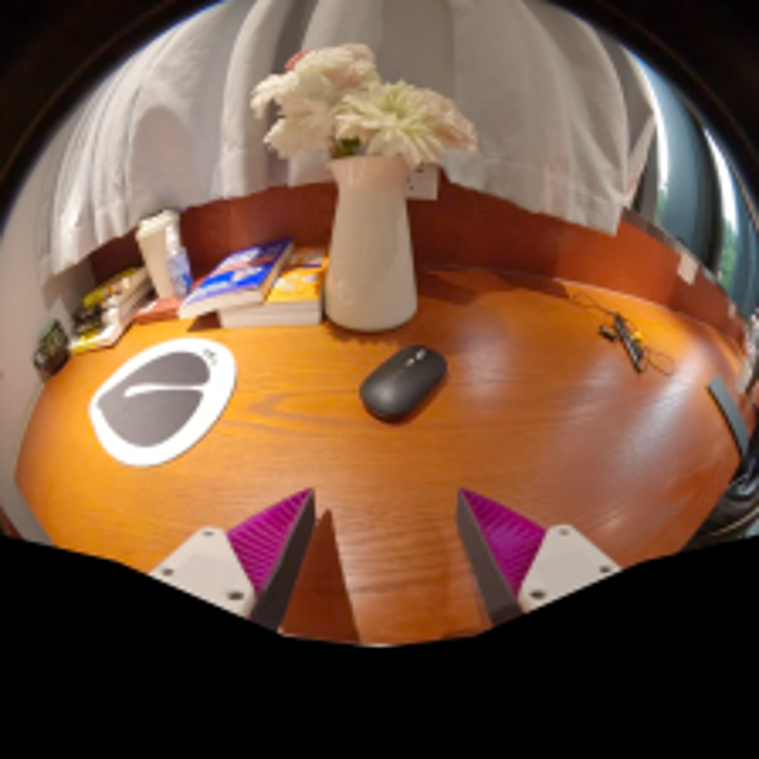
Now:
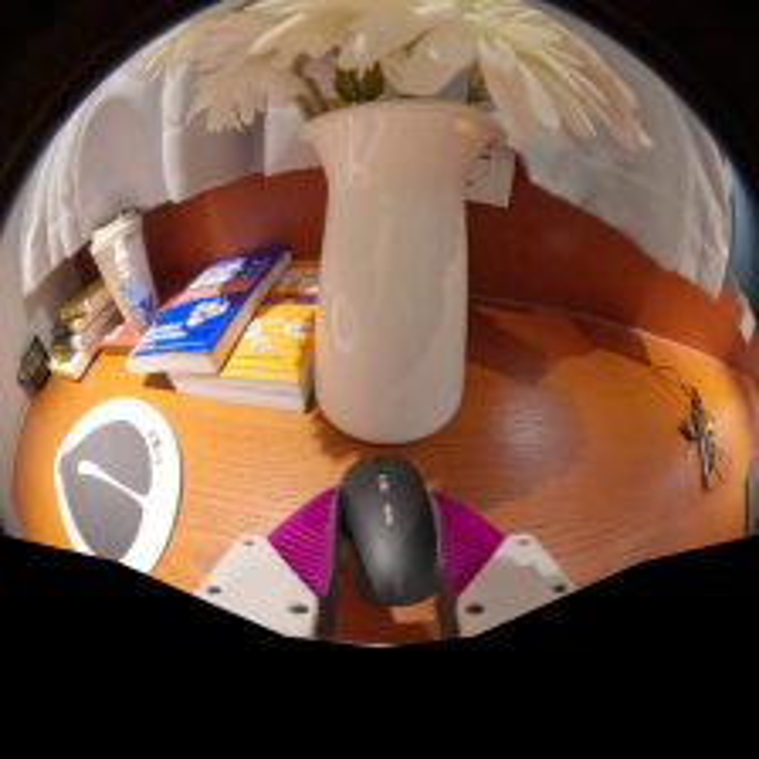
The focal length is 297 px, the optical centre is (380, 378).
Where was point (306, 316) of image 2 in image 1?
[314, 273]
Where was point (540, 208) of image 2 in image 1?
[461, 198]
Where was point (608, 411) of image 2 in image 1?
[525, 318]
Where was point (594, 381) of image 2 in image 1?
[513, 303]
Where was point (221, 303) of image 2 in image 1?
[256, 267]
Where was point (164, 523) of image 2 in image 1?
[223, 395]
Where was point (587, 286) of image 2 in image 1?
[506, 249]
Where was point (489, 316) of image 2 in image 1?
[434, 275]
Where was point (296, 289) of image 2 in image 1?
[303, 262]
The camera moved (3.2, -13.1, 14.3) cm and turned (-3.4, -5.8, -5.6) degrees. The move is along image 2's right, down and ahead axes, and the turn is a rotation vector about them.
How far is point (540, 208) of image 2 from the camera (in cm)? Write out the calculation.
Same point in image 1: (461, 198)
Lens distortion: too large to triangulate
Depth by eye ≈ 27.8 cm
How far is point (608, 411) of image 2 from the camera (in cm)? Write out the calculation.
Same point in image 1: (525, 318)
Lens distortion: too large to triangulate
Depth by eye ≈ 25.0 cm
